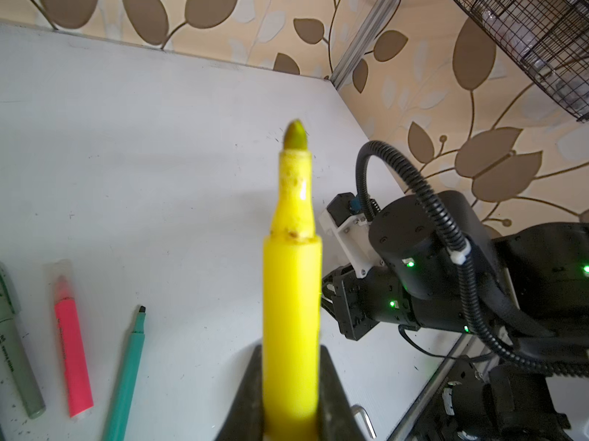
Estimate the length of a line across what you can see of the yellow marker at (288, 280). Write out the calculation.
Physical size ≈ 1.4 cm
Edges: (263, 280), (320, 280)
Size in the image = 320 - 263 = 57 px
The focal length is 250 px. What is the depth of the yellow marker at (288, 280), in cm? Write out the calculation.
Depth = focal length · physical size / size in the image = 250 · 1.4 / 57 = 6.1 cm
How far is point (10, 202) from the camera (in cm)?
25.9
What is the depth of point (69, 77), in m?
0.359
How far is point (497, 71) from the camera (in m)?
0.516
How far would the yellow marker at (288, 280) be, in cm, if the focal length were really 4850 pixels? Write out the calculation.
Depth = focal length · physical size / size in the image = 4850 · 1.4 / 57 = 119.1 cm
